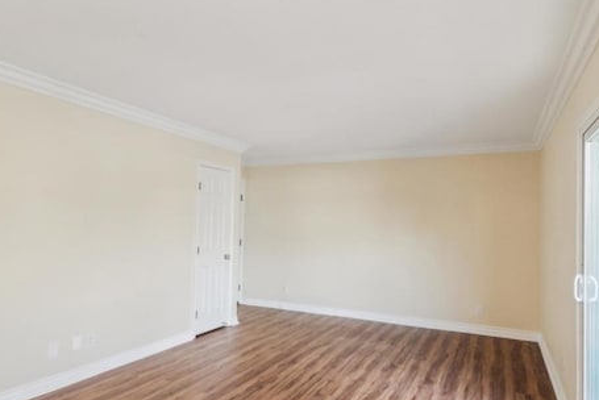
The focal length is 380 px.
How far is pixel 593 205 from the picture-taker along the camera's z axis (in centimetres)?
219

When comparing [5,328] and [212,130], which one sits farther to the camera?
[212,130]

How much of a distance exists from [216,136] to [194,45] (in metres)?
2.31

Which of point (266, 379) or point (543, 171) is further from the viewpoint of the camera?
point (543, 171)

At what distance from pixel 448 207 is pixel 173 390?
12.9 feet

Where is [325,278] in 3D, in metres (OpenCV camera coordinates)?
(0.42, 1.24, 5.77)

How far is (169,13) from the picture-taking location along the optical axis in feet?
6.96

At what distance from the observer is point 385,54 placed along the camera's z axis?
8.19 feet

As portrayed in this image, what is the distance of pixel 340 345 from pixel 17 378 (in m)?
2.99

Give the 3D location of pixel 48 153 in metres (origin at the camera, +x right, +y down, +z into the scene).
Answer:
(-2.02, -0.36, 3.13)

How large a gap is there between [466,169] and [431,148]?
21.4 inches

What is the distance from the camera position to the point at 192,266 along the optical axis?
4.48m

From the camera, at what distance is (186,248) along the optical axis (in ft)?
14.4

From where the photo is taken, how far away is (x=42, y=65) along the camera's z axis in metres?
2.82

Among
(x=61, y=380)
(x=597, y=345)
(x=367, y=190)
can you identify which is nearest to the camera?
(x=597, y=345)

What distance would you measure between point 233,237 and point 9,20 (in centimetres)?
337

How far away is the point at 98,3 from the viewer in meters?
2.05

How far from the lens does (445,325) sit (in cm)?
489

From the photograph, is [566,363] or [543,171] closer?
[566,363]

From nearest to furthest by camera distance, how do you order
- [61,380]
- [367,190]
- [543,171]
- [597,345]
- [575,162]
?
[597,345]
[575,162]
[61,380]
[543,171]
[367,190]

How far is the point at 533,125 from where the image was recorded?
3.99 m

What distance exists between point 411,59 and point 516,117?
6.08 ft

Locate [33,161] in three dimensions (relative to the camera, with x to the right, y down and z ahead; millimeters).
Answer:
(-2065, -290, 3026)
